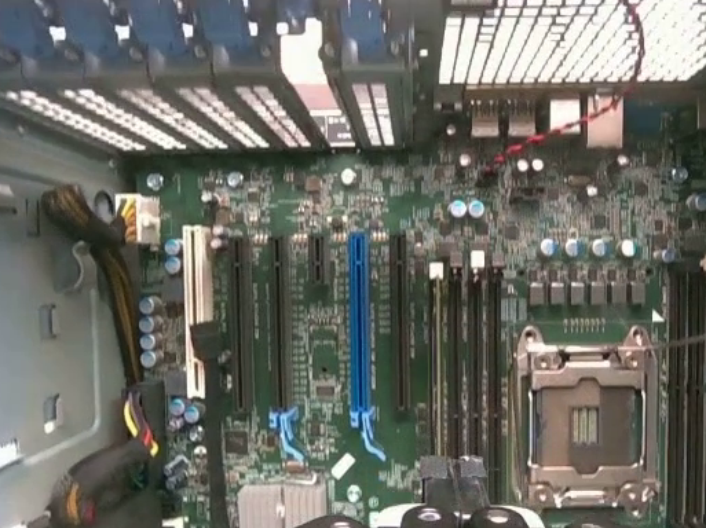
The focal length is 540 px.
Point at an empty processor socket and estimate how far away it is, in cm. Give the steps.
Position in the image: (582, 417)
Edges: (583, 507), (585, 347)
Span in pixels = sqrt((585 - 583)^2 + (507 - 347)^2) = 160 px
Real span: about 8.4 cm
Depth = focal length * real span / span in pixels = 540 * 8.4 / 160 = 28.4 cm
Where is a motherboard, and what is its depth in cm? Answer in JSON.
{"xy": [391, 377], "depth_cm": 28.4}
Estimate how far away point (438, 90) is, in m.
0.245
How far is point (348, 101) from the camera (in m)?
0.201
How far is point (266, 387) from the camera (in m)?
0.285
